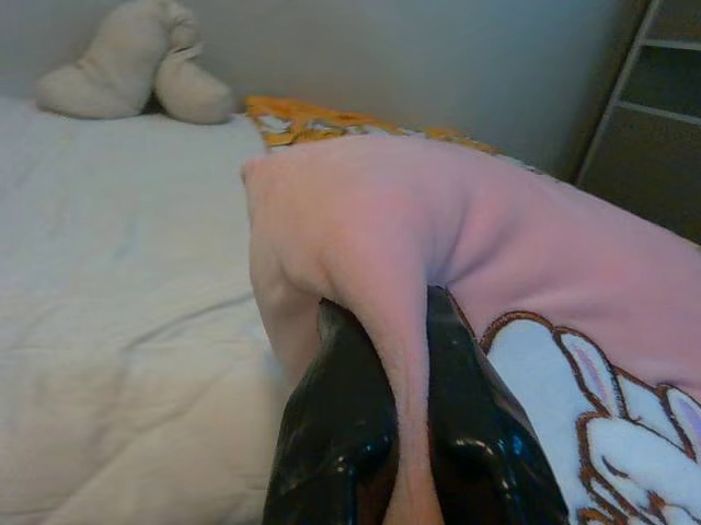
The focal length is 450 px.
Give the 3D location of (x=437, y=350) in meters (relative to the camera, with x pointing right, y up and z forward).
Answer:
(0.012, -0.013, 0.067)

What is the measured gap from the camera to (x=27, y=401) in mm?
390

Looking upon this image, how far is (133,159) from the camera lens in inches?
35.61

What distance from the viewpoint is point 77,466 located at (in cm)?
36.7

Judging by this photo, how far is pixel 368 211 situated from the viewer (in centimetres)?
9.2

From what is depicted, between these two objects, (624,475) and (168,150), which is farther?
(168,150)

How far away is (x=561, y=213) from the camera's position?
144mm

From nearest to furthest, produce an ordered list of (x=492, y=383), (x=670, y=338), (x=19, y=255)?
1. (x=492, y=383)
2. (x=670, y=338)
3. (x=19, y=255)

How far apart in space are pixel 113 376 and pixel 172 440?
3.51 inches

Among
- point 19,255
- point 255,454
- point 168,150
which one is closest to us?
point 255,454

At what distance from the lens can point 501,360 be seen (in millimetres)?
107

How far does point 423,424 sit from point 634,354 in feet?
0.318

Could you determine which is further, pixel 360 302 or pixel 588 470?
pixel 588 470

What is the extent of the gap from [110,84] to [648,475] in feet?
4.386

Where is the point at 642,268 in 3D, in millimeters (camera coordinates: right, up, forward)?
(94, -1, 146)

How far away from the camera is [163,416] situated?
0.407 m

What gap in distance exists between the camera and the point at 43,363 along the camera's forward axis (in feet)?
1.387

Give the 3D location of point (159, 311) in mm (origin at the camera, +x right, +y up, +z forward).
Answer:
(-224, -54, 512)

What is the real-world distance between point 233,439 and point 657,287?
36.9 cm

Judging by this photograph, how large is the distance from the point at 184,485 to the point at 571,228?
0.377 metres

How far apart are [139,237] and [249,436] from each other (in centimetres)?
37.8

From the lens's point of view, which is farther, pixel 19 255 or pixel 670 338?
pixel 19 255

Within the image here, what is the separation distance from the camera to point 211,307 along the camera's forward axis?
534 millimetres
